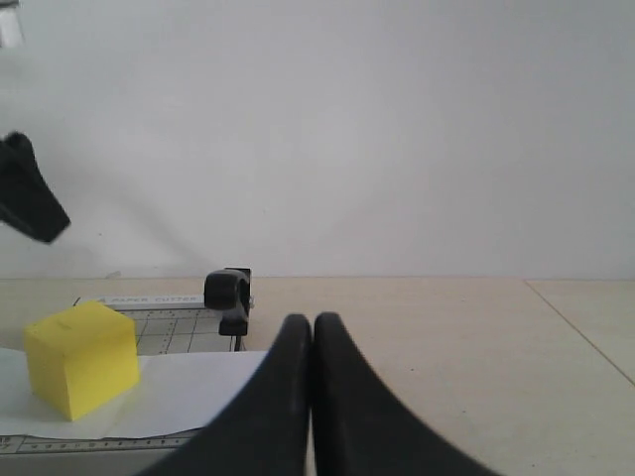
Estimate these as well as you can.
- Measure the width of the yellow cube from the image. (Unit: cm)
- 9.0 cm
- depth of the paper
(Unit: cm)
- 42.5 cm
